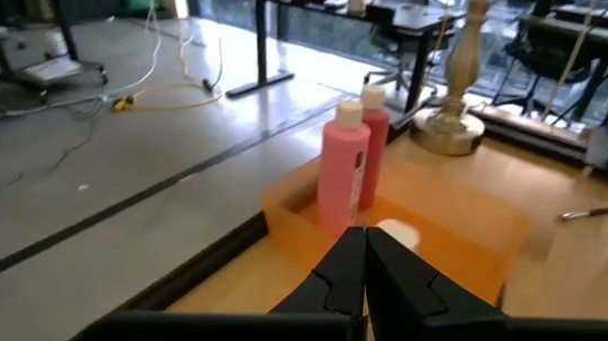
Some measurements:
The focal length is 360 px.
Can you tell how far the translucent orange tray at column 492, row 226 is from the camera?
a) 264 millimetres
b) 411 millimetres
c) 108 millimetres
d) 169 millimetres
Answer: b
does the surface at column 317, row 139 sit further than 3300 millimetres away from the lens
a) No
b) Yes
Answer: a
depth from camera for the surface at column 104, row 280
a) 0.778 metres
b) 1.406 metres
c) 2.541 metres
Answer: b
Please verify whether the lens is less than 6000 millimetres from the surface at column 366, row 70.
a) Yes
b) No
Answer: a
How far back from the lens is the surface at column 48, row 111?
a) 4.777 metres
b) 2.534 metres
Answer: b
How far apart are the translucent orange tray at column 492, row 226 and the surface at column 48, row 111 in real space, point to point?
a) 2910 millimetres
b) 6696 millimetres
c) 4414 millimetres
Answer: a
